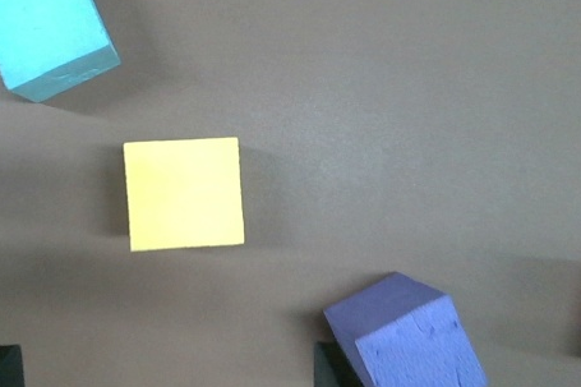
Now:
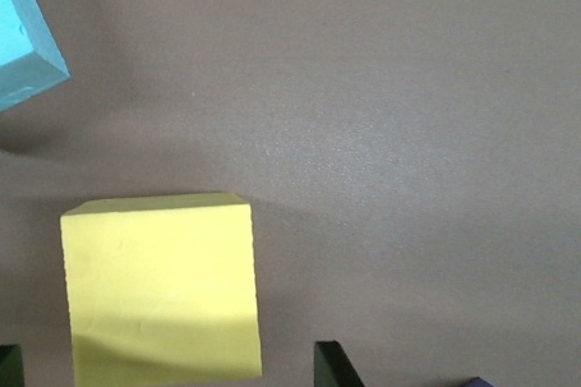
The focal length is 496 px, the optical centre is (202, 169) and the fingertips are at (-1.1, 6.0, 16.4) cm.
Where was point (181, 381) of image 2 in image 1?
[195, 244]
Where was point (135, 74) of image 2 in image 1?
[164, 62]
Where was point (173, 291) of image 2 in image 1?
[190, 189]
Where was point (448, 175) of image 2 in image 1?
[376, 132]
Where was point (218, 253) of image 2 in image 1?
[218, 166]
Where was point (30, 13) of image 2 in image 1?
[101, 21]
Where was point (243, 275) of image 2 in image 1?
[232, 182]
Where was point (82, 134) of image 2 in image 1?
[128, 102]
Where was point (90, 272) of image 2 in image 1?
[141, 177]
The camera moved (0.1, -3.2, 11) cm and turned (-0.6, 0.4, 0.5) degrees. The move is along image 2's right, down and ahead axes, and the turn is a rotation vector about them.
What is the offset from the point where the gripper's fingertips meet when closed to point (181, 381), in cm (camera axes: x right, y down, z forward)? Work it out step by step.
Match in image 1: (195, 244)
Lens distortion: small
Corrected for the turn = (195, 244) rotated by (0.6, -0.4, -0.5) degrees = (192, 239)
Shift in y = 239 - 381 = -142 px
Pixels from centre = 239 - 169 = 70 px
Depth = (focal length * move down - pixels from centre * move ahead) / shift = (496 * (-3.2) - 70 * 11) / (-142) = (-1587.2 - 770) / (-142) = -2357.2 / (-142) = 16.6 cm
Right of the camera = (x - centre x) * depth / focal length = (181 - 202) * 16.6 / 496 = -0.7 cm
Down from the camera = (y - centre y) * depth / focal length = (381 - 169) * 16.6 / 496 = 7.1 cm
Offset = (right, down, depth) - fingertips = (-0.7, 7.1, 16.6) - (-1.1, 6.0, 16.4) = (0.4, 1.1, 0.2) cm
Between the fingers? maybe
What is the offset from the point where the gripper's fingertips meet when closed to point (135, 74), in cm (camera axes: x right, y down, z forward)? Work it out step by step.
Match in image 1: (164, 62)
Lens distortion: small
Corrected for the turn = (164, 62) rotated by (0.6, -0.4, -0.5) degrees = (159, 57)
Shift in x = 159 - 135 = 24 px
Pixels from centre = 159 - 202 = -43 px
Depth = (focal length * move right - pixels from centre * move ahead) / shift = (496 * 0.1 - (-43) * 11) / 24 = (49.6 - (-473)) / 24 = 522.6 / 24 = 21.8 cm
Right of the camera = (x - centre x) * depth / focal length = (135 - 202) * 21.8 / 496 = -2.9 cm
Down from the camera = (y - centre y) * depth / focal length = (74 - 169) * 21.8 / 496 = -4.2 cm
Offset = (right, down, depth) - fingertips = (-2.9, -4.2, 21.8) - (-1.1, 6.0, 16.4) = (-1.8, -10.2, 5.4) cm
Between the fingers? no
